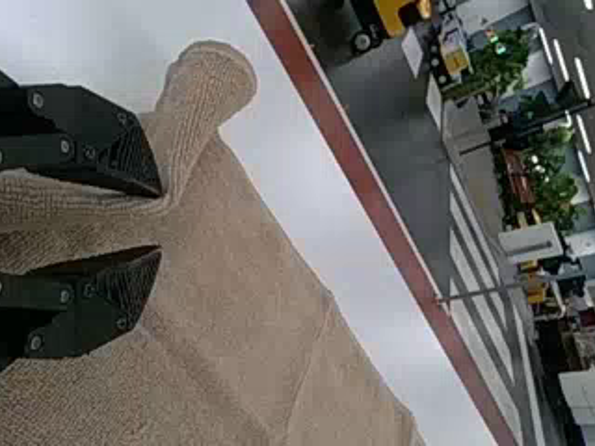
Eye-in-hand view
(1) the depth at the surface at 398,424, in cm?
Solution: Around 44.8 centimeters
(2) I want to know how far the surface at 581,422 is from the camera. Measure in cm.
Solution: Around 699.5 centimeters
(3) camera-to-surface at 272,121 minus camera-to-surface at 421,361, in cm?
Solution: Around -14.2 centimeters
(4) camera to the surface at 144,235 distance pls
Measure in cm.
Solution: Around 24.1 centimeters
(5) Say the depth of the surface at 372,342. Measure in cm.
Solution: Around 46.5 centimeters
